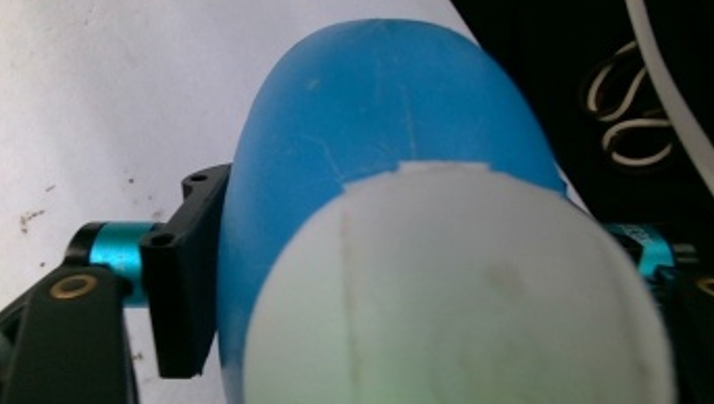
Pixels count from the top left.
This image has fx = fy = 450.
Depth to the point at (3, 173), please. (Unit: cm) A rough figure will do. 22 centimetres
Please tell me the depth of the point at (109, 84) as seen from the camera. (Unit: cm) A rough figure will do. 22 centimetres
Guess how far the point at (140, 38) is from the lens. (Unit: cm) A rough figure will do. 23 centimetres
